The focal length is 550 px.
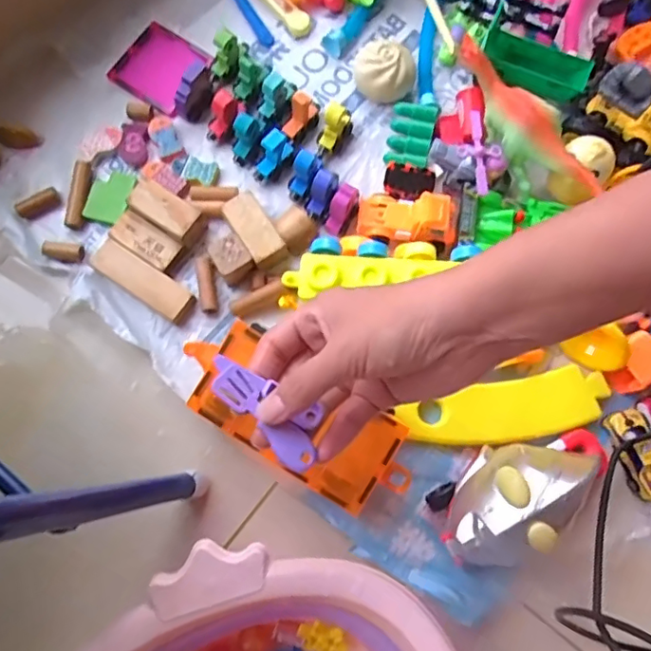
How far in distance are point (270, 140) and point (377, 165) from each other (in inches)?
4.01

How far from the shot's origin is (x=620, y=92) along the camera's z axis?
17.91 inches

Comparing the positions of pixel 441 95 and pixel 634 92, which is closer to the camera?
pixel 634 92

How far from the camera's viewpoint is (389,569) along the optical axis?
41.1 cm

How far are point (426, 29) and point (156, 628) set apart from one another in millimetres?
533

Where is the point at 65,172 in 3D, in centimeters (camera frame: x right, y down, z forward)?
(-23.3, -13.8, 49.2)

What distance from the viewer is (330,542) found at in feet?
1.465

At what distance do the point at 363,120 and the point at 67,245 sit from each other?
0.289m

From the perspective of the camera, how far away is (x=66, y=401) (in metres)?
0.466

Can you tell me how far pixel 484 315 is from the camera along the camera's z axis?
0.826 ft

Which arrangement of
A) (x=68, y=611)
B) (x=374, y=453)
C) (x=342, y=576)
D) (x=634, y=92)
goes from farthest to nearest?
(x=68, y=611)
(x=634, y=92)
(x=374, y=453)
(x=342, y=576)

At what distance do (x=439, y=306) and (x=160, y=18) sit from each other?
462 millimetres

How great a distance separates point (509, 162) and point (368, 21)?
0.206 meters

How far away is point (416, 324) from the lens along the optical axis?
0.842 feet

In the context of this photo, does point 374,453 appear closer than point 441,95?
Yes

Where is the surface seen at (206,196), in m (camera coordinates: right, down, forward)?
(-0.104, -0.113, 0.480)

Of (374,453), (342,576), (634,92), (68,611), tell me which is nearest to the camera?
(342,576)

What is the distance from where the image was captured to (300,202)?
0.486 metres

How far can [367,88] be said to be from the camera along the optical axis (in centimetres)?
50.4

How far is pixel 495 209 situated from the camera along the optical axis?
46.8 centimetres

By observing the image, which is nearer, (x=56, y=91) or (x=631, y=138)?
(x=631, y=138)

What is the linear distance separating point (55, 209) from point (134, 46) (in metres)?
0.178

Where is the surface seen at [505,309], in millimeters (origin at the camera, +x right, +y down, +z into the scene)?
(82, -7, 250)
